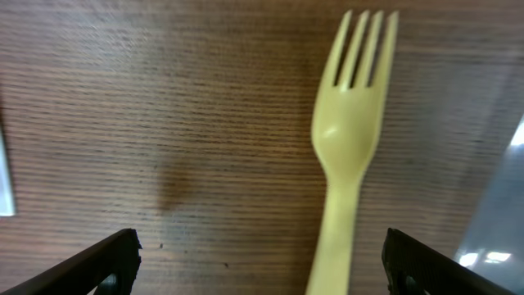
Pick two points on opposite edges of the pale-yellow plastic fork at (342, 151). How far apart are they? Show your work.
Real span ~ 2.4 cm
Edges: (313, 146), (371, 157)
Apparent span = sqrt((371 - 313)**2 + (157 - 146)**2) = 59 px
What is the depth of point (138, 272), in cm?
12.1
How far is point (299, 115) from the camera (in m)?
0.104
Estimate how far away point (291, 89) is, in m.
0.101
